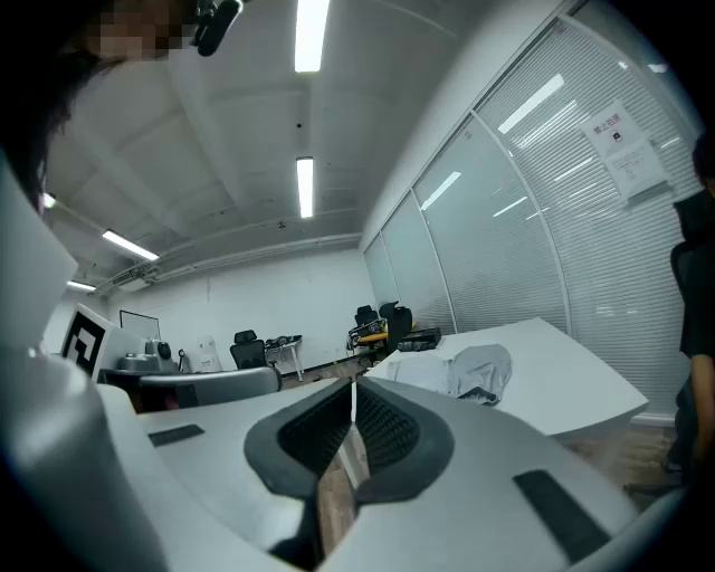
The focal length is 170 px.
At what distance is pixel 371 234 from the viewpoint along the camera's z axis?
3166 mm

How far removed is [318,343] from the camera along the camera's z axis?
334.7 cm

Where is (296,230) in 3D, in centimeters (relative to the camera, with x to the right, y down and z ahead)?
(-136.4, -132.8, 352.6)

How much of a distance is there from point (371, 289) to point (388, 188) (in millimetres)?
2142

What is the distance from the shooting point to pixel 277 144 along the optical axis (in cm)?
185.2

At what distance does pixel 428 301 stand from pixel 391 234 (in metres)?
1.187

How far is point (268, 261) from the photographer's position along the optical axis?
3.338 m

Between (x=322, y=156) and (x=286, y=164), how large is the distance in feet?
1.956

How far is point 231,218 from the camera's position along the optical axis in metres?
2.953

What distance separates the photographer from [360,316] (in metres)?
3.534

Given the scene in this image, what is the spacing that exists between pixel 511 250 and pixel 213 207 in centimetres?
440.1

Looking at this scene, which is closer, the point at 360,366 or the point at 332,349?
the point at 360,366

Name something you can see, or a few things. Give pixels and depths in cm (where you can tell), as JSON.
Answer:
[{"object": "pants", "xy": [476, 369], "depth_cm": 54.2}, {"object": "table", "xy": [565, 387]}]

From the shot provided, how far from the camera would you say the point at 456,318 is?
1.625m

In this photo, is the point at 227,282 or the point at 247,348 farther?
the point at 227,282

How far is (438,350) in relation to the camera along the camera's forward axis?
0.918 meters

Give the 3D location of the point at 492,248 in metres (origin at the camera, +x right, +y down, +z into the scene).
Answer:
(1.066, -0.331, 1.112)

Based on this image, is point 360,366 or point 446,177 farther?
point 360,366
